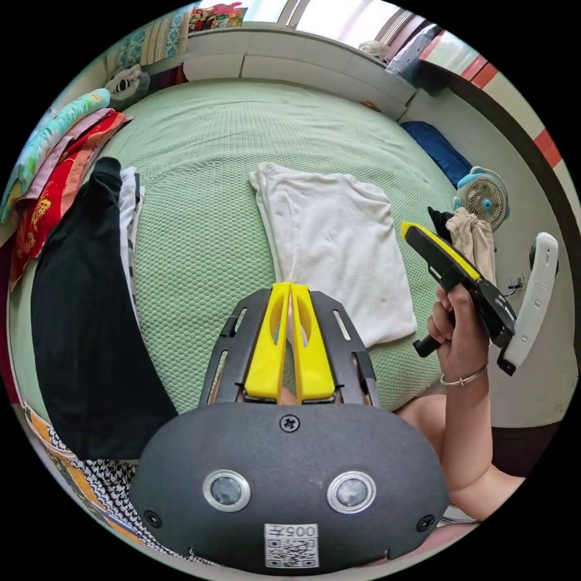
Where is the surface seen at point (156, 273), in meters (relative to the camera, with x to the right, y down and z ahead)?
(-0.178, -0.027, 0.179)

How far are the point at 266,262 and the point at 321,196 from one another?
0.150m

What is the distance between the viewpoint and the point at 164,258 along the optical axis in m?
0.185

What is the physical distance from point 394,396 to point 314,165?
18.42 inches

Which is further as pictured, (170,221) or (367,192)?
(367,192)

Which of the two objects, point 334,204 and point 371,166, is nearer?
point 334,204

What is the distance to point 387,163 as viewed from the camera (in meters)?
0.388

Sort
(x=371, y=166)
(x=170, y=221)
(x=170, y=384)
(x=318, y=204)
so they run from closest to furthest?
1. (x=170, y=384)
2. (x=170, y=221)
3. (x=318, y=204)
4. (x=371, y=166)

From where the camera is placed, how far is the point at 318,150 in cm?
31.3

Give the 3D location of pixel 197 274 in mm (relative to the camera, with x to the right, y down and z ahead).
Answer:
(-121, -25, 195)

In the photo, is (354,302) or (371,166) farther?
(371,166)

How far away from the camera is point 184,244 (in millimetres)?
197

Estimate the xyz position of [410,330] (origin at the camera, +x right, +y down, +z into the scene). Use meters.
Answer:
(0.207, 0.064, 0.255)

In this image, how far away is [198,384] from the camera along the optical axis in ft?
0.576

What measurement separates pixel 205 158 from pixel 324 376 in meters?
0.379

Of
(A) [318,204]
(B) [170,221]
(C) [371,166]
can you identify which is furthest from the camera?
(C) [371,166]

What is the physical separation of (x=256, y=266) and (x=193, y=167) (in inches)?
9.09

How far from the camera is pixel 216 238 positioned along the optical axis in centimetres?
21.2

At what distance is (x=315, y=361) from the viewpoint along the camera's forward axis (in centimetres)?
7.4

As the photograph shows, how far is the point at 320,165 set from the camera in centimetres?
30.0

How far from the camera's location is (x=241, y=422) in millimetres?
46

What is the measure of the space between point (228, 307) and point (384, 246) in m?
0.287

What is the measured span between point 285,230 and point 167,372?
24.4 cm
